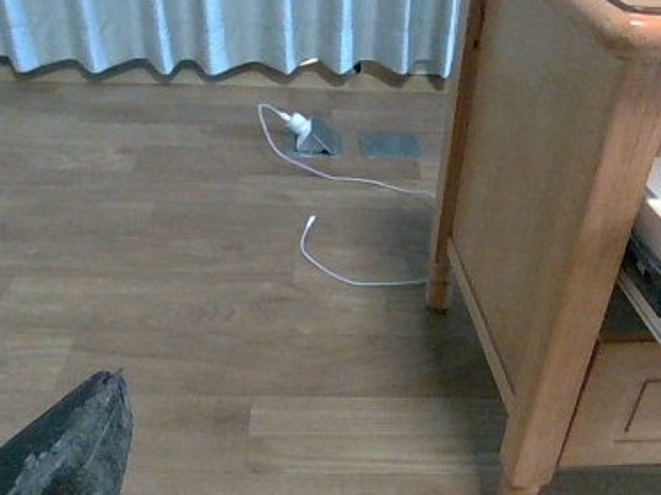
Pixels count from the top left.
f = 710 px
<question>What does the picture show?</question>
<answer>A wood-look floor with a white charging cable plugged into a floor socket, beside a wooden desk and below a light blue curtain.</answer>
<question>What's the 3D distance the surface at 121,73 to the surface at 396,2? Answer in a sentence.</question>
<answer>I'd say 2.2 ft.</answer>
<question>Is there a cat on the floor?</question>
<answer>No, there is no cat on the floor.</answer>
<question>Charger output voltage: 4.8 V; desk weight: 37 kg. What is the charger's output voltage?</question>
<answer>The charger's output voltage is 4.8 V.</answer>
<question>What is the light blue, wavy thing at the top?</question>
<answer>A curtain.</answer>
<question>Checking: how far is the surface at 615,213 from the floor socket at pixel 391,145? Tell me briefly.</question>
<answer>Roughly 3.2 ft.</answer>
